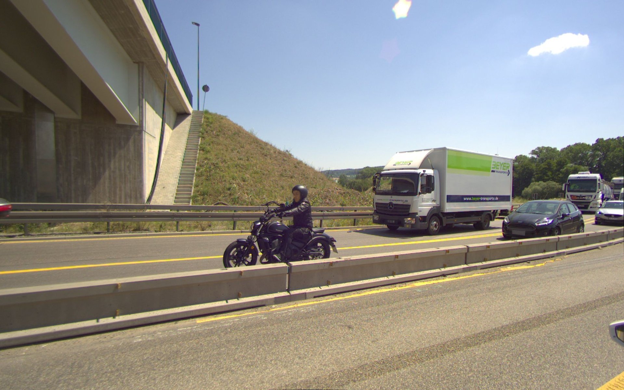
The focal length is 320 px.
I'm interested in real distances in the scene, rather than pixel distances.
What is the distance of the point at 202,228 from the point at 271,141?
1617 cm

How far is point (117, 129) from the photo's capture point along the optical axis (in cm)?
1452

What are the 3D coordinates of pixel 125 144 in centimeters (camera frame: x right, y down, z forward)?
(-865, -231, 1465)

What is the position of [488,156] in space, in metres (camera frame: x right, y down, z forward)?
(8.30, -1.87, 15.20)

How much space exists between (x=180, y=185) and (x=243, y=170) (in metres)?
4.10

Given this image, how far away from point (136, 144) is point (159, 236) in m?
7.27

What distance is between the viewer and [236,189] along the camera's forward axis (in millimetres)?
18532

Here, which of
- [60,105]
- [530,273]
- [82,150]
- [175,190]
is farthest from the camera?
[175,190]

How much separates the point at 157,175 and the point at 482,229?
657 inches

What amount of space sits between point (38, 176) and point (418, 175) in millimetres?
15965

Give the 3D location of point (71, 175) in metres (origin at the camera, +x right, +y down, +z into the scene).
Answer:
(-10.41, -0.90, 13.74)

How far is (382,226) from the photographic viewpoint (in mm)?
14392

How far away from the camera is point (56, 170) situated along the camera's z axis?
13.5 m

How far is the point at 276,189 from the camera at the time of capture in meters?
20.1

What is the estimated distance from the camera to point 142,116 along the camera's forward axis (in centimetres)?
1518

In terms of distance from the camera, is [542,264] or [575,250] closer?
[542,264]

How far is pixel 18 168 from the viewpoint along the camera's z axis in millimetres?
12897

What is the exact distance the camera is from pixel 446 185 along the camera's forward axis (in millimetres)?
13179

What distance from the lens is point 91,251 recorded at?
717 cm

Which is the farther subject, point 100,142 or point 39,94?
point 100,142

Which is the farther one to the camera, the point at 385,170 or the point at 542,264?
the point at 385,170

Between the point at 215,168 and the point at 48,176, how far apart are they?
7.86 m

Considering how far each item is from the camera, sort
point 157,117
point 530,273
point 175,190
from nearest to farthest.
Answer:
point 530,273 < point 175,190 < point 157,117
